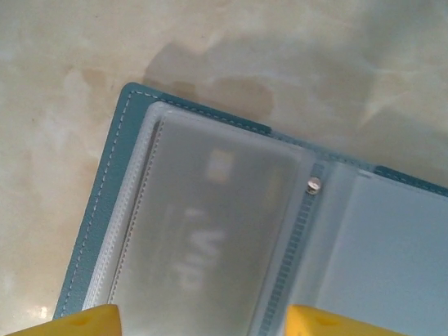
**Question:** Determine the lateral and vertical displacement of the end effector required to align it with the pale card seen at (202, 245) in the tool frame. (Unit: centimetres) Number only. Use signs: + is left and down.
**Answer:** 0.0, -0.6

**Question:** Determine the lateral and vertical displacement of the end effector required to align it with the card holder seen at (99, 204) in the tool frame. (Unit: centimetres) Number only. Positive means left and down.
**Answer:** 4.0, -1.6

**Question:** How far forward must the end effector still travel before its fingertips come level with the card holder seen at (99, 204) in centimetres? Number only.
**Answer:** 4.3

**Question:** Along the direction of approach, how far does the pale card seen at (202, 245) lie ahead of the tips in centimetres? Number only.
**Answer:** 3.0

